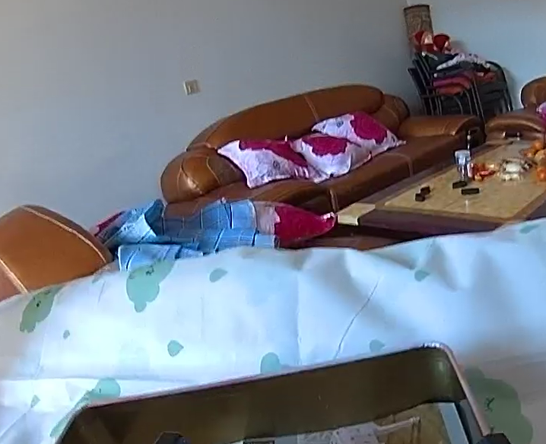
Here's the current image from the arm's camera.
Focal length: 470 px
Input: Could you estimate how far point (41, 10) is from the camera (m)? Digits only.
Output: 2.285
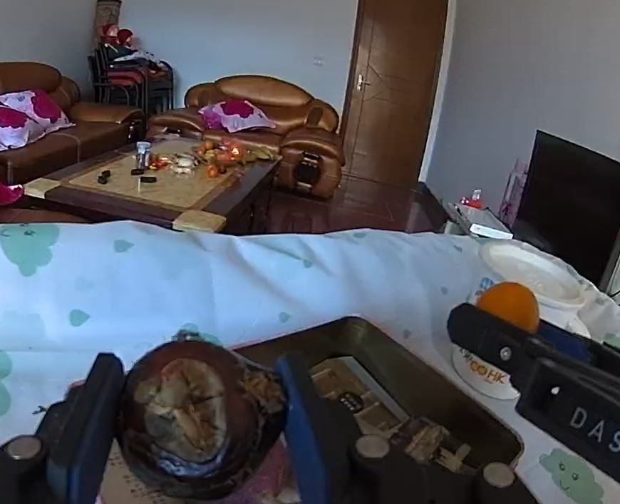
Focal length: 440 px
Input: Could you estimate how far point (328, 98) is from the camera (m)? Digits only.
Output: 4.107
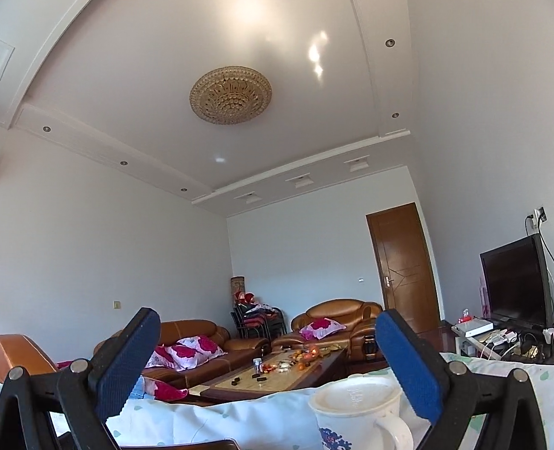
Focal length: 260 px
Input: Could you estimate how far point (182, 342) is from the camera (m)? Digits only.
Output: 2.667
